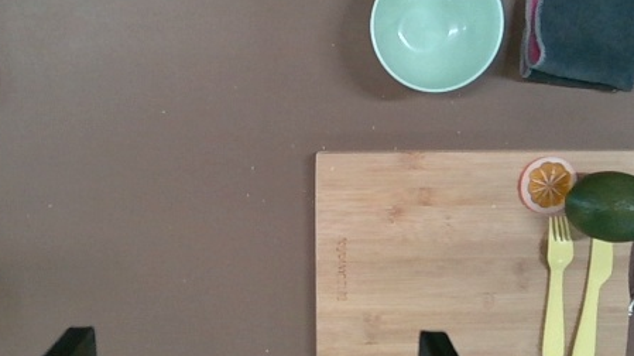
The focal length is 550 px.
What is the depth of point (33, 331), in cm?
59.2
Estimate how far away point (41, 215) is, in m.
0.574
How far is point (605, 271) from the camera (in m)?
0.556
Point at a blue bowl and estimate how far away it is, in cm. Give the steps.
Location: (438, 21)
Opposite edges: (370, 24), (503, 24)
Apparent span = 503 - 370 = 133 px
Actual span: about 11.9 cm
Distance = focal length * actual span / apparent span = 550 * 11.9 / 133 = 49.2 cm
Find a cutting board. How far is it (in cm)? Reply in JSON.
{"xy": [431, 245], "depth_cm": 55.8}
